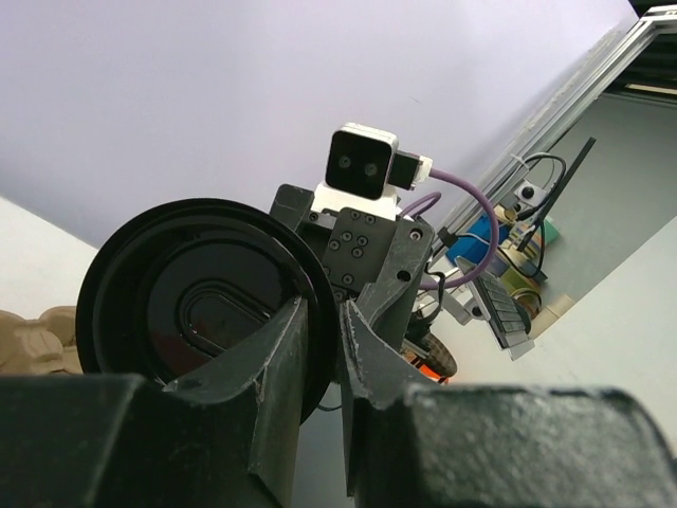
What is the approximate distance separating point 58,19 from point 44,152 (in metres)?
0.208

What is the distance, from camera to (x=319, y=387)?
0.471 feet

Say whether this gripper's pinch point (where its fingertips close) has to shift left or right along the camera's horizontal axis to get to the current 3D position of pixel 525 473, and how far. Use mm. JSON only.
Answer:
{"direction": "right", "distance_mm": 18}

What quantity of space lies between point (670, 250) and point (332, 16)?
250.6 centimetres

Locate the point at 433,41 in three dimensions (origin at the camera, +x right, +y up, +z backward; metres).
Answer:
(0.168, 0.377, -0.718)

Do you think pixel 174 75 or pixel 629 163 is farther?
pixel 629 163

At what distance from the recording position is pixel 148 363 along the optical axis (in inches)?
6.13

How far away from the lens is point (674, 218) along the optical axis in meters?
2.381

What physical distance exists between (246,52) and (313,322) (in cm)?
65.5

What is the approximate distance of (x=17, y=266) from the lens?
573 millimetres

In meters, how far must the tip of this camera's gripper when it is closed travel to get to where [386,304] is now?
0.081

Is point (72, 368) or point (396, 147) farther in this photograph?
point (72, 368)

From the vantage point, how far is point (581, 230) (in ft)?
9.258

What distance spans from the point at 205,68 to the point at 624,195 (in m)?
2.946

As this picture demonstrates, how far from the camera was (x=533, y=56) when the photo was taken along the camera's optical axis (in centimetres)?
75.9

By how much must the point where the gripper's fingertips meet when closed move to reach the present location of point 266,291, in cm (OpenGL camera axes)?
(-2.1, 0.5, -0.4)

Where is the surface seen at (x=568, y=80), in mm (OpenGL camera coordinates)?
(444, 340, -785)

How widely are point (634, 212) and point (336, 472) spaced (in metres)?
2.778

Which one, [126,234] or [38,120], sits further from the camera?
[38,120]

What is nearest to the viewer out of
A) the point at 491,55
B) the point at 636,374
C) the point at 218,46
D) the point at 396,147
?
the point at 396,147

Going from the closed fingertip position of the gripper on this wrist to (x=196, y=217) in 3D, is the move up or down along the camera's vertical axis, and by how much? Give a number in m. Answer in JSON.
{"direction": "up", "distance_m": 0.031}

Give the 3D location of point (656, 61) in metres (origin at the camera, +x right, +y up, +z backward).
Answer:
(2.327, 1.431, -2.991)

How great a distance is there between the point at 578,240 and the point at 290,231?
311.9 cm

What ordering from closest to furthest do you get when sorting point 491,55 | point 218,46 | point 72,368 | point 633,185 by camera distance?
point 72,368, point 218,46, point 491,55, point 633,185

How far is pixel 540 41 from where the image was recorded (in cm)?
75.0

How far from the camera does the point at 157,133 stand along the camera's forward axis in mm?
705

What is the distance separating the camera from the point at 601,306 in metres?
2.400
